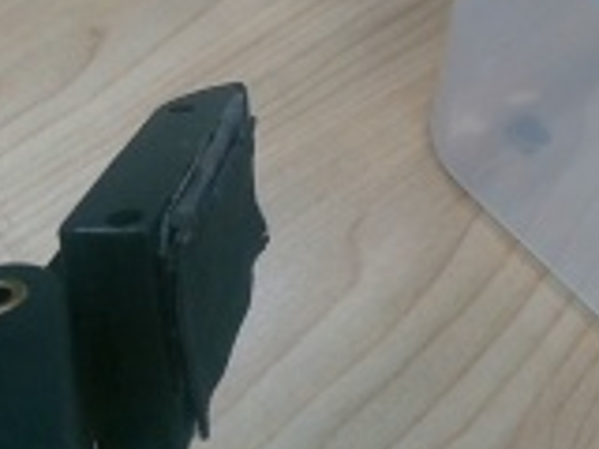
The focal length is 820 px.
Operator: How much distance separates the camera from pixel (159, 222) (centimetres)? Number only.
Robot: 7.9
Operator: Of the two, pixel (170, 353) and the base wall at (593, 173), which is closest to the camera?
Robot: pixel (170, 353)
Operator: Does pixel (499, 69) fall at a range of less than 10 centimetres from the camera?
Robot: no
